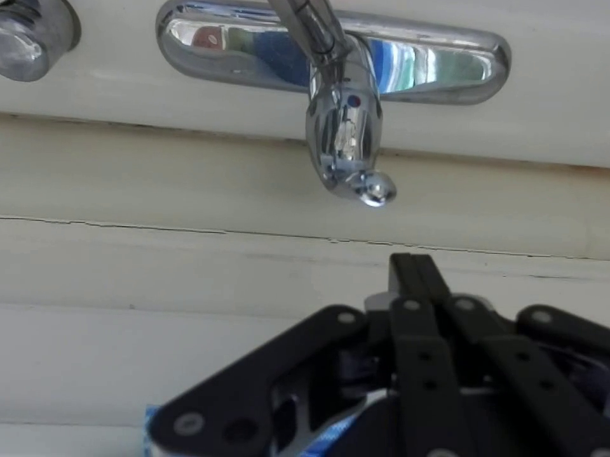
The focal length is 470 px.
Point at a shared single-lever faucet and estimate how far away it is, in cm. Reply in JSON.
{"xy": [343, 115], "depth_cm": 26.5}
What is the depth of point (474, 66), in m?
0.353
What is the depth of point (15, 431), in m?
0.261
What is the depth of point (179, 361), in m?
0.303
